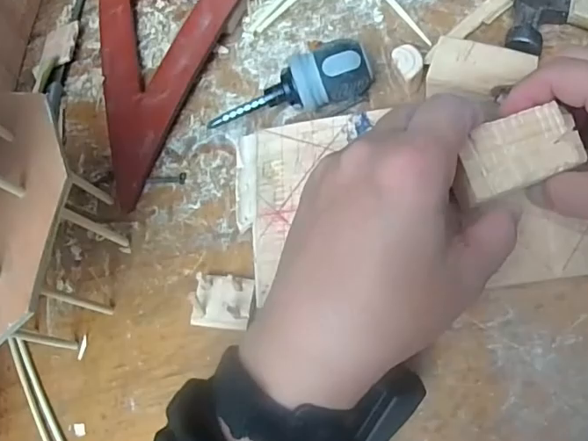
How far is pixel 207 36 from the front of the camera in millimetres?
366

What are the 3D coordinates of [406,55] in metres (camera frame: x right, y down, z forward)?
(0.064, -0.103, 0.321)

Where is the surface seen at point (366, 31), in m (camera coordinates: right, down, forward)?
(0.043, -0.130, 0.356)

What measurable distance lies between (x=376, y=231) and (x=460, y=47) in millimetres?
156

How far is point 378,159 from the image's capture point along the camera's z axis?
0.668ft

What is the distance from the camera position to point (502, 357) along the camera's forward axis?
26.4 centimetres

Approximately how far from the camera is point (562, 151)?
0.240 metres

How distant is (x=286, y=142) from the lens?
0.327 meters

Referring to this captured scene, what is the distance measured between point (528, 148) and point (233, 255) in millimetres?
179

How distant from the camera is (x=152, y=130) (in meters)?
0.359

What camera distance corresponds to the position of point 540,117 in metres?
0.244

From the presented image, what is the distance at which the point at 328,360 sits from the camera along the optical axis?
0.640ft

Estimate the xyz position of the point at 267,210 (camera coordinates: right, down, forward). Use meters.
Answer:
(-0.016, -0.006, 0.318)

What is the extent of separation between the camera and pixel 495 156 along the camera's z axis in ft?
0.799

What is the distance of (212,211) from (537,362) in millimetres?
212
